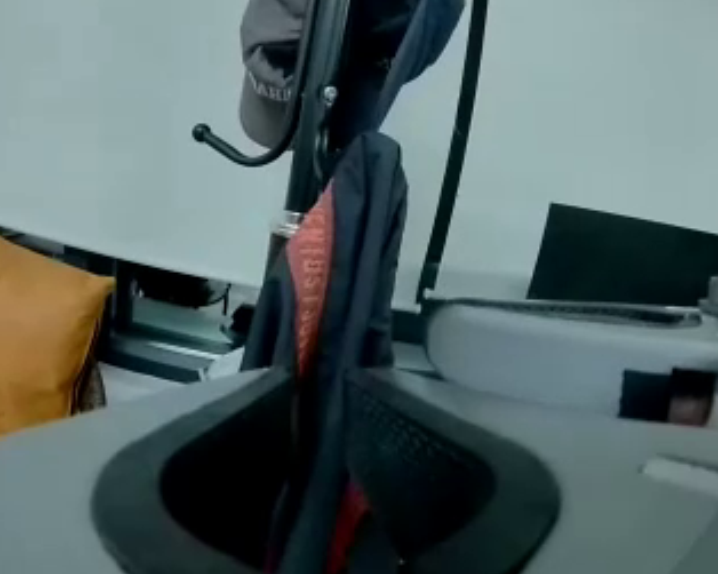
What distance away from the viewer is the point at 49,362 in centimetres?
42.6

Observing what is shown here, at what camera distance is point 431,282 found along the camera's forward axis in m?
0.77

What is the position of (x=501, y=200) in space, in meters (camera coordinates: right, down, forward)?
(0.319, -0.181, 0.725)

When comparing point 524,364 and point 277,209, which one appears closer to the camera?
point 524,364

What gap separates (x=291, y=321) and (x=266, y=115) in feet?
0.97

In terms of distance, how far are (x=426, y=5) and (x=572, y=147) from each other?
662mm

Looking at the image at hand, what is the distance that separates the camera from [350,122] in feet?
0.95

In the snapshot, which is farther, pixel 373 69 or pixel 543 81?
pixel 543 81

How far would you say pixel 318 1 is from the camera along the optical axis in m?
0.24

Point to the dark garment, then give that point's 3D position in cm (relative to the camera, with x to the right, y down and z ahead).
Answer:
(353, 264), at (-0.3, -1.2, 17.8)

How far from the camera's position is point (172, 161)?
59.9 cm

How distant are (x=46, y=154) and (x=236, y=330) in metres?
0.73

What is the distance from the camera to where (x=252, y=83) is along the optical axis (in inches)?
12.24

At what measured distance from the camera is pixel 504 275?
786mm

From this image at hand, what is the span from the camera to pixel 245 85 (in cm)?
35.8

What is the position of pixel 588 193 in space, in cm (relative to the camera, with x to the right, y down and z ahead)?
(56.0, -19.9, 74.5)

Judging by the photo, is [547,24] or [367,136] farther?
[547,24]

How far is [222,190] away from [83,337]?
14.66 inches
